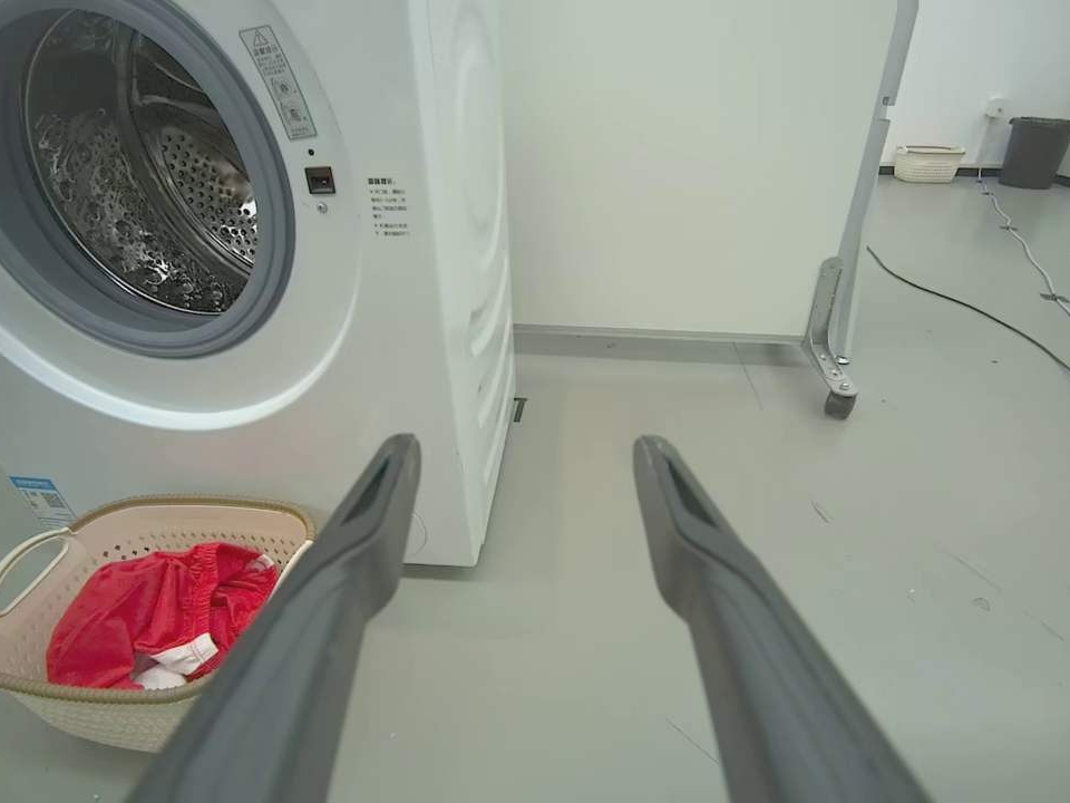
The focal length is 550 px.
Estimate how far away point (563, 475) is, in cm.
81.1
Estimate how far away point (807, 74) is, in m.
0.773
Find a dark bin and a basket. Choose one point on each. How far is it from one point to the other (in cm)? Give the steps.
Dark bin: pixel (1042, 135), depth ≈ 224.6 cm
Basket: pixel (929, 163), depth ≈ 243.5 cm
Offset across the image ≈ 38.5 cm
Depth offset = 243.5 − 224.6 = 18.9 cm
Distance = √(offset across the image² + depth offset²) = √(38.5² + 18.9²) = 42.9 cm
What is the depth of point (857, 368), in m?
1.057
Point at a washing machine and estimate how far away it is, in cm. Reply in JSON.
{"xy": [175, 187], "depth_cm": 78.7}
